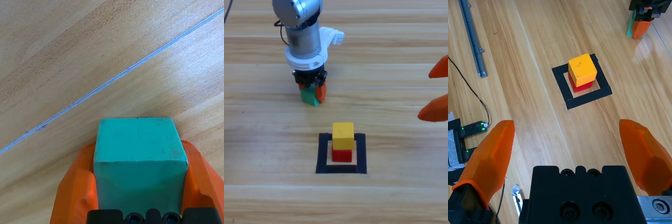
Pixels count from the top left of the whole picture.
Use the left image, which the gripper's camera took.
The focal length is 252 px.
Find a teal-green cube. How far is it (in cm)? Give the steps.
Pixel: (137, 155)
Opposite edges: (93, 167), (187, 167)
Span in the image = 187 - 93 = 94 px
True span ~ 4.0 cm
Distance = focal length * true span / span in the image = 252 * 4.0 / 94 = 10.7 cm
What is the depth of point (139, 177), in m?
0.110
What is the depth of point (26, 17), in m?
0.114
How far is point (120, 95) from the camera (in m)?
0.133
